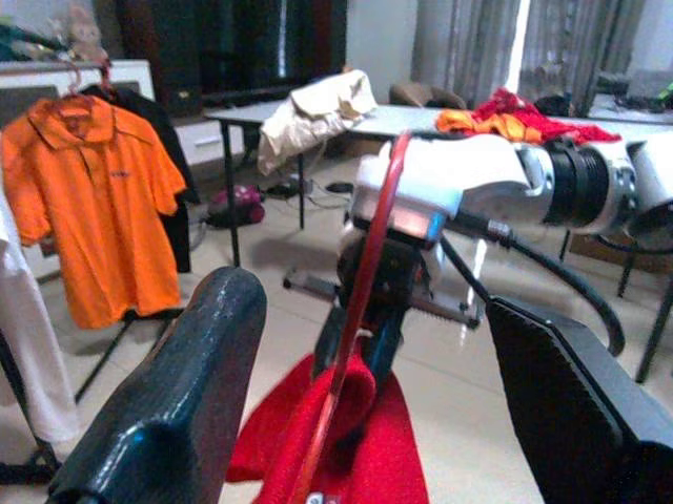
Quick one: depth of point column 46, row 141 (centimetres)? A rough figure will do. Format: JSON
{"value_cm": 109}

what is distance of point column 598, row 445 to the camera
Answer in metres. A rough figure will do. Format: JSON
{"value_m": 0.06}

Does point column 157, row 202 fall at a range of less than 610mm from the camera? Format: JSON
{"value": false}

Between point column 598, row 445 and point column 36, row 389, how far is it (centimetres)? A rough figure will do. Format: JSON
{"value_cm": 114}

